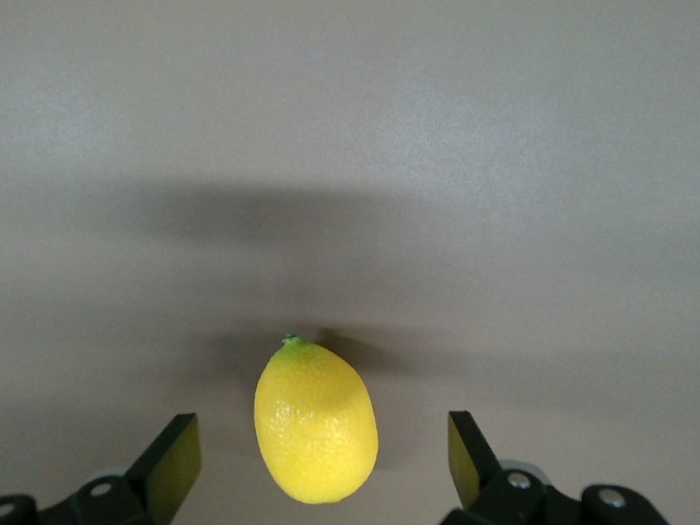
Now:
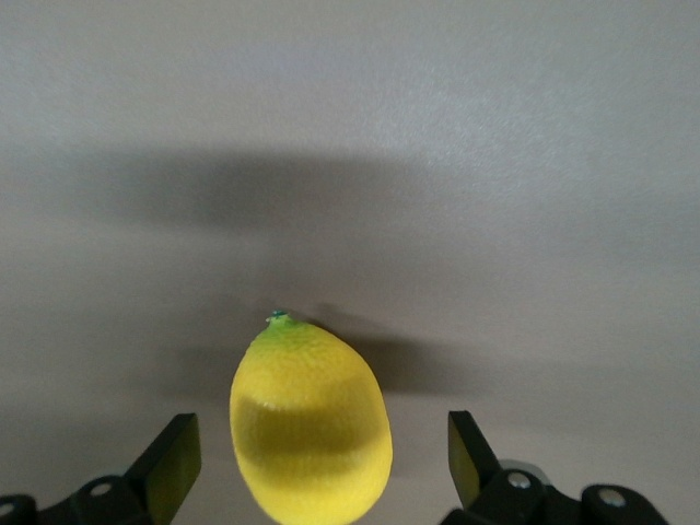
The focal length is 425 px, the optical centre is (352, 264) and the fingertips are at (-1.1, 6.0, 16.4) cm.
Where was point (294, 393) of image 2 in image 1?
[305, 394]
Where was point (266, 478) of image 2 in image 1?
[281, 459]
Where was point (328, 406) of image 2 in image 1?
[330, 405]
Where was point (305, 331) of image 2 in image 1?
[312, 350]
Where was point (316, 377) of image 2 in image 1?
[320, 383]
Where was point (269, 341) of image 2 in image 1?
[285, 357]
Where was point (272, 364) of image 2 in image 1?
[288, 374]
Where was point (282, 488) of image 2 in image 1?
[294, 466]
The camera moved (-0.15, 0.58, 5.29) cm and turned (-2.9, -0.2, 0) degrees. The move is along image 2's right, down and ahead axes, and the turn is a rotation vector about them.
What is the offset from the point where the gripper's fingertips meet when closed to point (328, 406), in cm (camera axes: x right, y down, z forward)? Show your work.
Match in image 1: (330, 405)
Lens distortion: small
Corrected for the turn = (330, 405) rotated by (2.9, 0.2, 0) degrees = (332, 381)
Parallax in y = 381 - 406 = -25 px
Pixels from centre = 381 - 264 = 117 px
Depth = (focal length * move down - pixels from centre * move ahead) / parallax = (425 * 0.58 - 117 * 5.29) / (-25) = (246.5 - 618.93) / (-25) = -372.43 / (-25) = 14.9 cm
Right of the camera = (x - centre x) * depth / focal length = (328 - 352) * 14.9 / 425 = -0.8 cm
Down from the camera = (y - centre y) * depth / focal length = (406 - 264) * 14.9 / 425 = 5.0 cm
From the fingertips = (right, down, depth) - fingertips = (-0.8, 5.0, 14.9) - (-1.1, 6.0, 16.4) = (0.3, -1.0, -1.5) cm
Would the fingertips close on that exact spot? maybe
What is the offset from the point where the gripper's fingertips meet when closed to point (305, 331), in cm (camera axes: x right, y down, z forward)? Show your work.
Match in image 1: (312, 350)
Lens distortion: small
Corrected for the turn = (312, 350) rotated by (2.9, 0.2, 0) degrees = (314, 328)
Parallax in x = 314 - 305 = 9 px, too small to triangulate
Estimated depth ≈ 18.0 cm
Right of the camera = (x - centre x) * depth / focal length = (305 - 352) * 18.0 / 425 = -2.0 cm
Down from the camera = (y - centre y) * depth / focal length = (331 - 264) * 18.0 / 425 = 2.8 cm
From the fingertips = (right, down, depth) - fingertips = (-2.0, 2.8, 18.0) - (-1.1, 6.0, 16.4) = (-0.9, -3.2, 1.6) cm
Would the fingertips close on that exact spot? no
